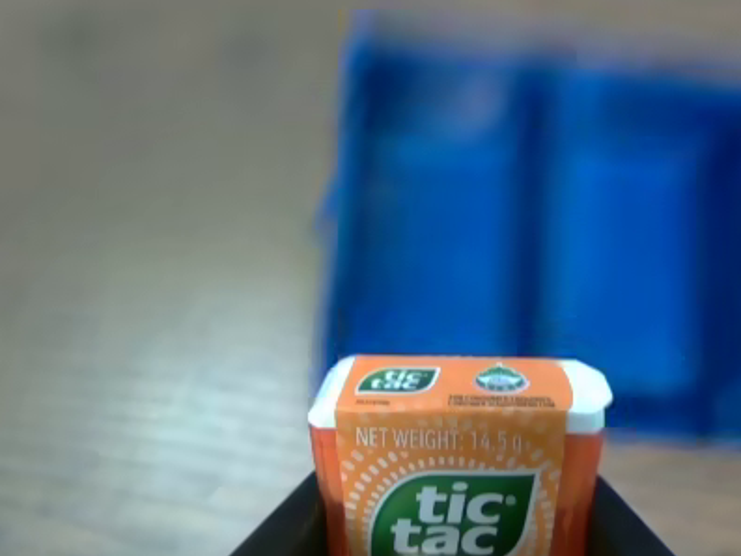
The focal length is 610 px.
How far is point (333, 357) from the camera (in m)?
0.300
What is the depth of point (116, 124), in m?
0.303
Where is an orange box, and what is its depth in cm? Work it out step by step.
Position in the image: (454, 437)
Edge pixels: (320, 488), (592, 488)
Span in pixels = 592 - 320 = 272 px
Real span ≈ 3.1 cm
Depth = focal length × real span / span in pixels = 610 × 3.1 / 272 = 7.0 cm
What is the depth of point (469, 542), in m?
0.070
